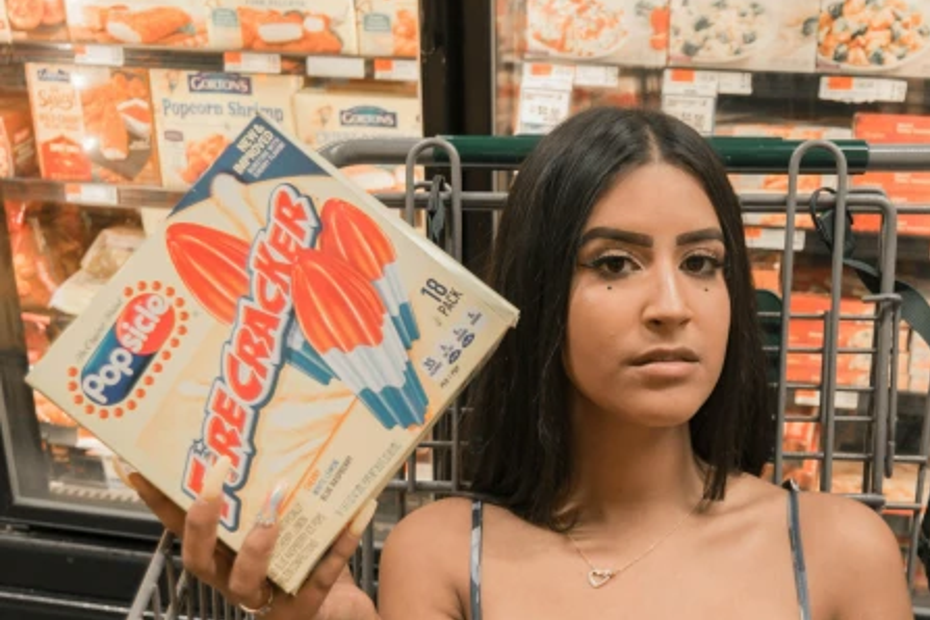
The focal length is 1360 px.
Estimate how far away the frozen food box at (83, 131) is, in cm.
282.4
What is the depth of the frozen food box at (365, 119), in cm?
268.4
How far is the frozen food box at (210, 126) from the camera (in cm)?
276.6
